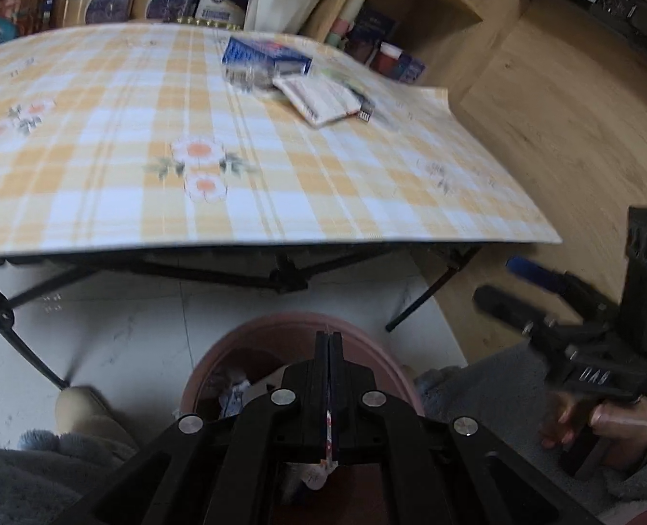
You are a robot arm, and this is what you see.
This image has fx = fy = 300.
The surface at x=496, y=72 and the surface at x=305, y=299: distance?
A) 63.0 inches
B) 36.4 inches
B
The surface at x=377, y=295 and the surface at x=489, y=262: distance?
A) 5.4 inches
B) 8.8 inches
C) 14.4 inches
C
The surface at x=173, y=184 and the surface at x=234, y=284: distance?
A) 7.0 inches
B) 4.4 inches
A
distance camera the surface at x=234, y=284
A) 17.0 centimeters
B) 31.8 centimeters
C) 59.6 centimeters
B
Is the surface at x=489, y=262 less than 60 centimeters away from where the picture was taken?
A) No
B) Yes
A
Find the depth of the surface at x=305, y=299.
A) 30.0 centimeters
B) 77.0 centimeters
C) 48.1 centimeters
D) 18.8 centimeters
B
